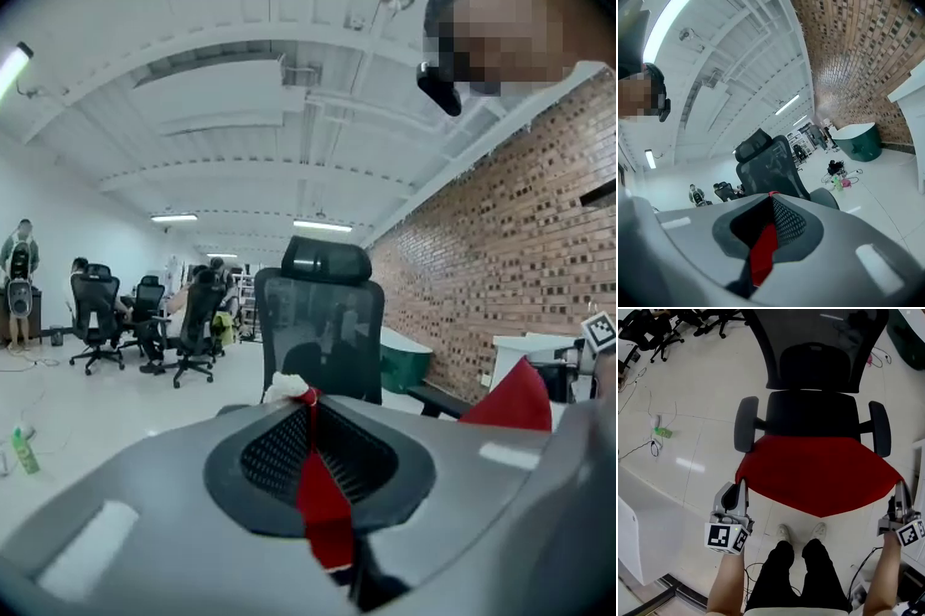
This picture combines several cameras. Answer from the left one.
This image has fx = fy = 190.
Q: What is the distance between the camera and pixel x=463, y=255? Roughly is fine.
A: about 152cm
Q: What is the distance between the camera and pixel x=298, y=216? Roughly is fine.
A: about 391cm
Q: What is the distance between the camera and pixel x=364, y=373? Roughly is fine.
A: about 64cm
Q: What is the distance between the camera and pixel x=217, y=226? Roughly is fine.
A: about 428cm
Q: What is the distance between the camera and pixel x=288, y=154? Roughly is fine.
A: about 209cm
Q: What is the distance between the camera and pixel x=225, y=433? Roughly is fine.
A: about 6cm
